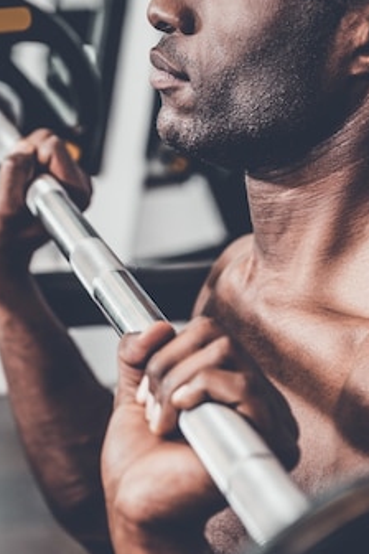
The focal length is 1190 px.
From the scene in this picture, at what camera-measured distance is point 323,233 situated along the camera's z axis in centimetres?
97

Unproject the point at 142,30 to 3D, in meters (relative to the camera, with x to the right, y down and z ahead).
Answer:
(-0.10, -0.56, 2.71)

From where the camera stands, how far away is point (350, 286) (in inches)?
36.7

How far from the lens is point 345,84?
3.05ft

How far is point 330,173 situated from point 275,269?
0.11 meters

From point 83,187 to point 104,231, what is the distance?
1634 mm

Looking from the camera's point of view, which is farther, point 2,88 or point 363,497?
point 2,88

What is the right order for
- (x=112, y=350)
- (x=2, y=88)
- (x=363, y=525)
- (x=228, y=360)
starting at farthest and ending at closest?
1. (x=112, y=350)
2. (x=2, y=88)
3. (x=228, y=360)
4. (x=363, y=525)

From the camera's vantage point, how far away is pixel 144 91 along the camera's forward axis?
2.72 metres

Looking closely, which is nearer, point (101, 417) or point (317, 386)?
point (317, 386)

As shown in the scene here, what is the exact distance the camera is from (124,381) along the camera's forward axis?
34.6 inches

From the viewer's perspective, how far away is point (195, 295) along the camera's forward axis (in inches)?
57.7

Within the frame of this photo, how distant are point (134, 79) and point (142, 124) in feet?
0.34

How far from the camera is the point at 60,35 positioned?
167cm

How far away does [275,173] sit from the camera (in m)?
0.98

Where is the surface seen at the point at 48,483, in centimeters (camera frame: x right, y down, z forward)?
(-14, 21, 120)

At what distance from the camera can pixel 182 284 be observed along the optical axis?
146 cm

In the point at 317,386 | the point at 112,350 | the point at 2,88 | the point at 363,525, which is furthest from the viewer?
the point at 112,350

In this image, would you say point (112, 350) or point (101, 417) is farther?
point (112, 350)

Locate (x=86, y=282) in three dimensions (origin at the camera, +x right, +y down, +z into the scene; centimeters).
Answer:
(-8, 0, 92)

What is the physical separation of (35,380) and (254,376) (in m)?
0.57

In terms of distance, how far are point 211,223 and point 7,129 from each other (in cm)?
193

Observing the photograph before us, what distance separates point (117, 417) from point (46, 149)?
18.1 inches
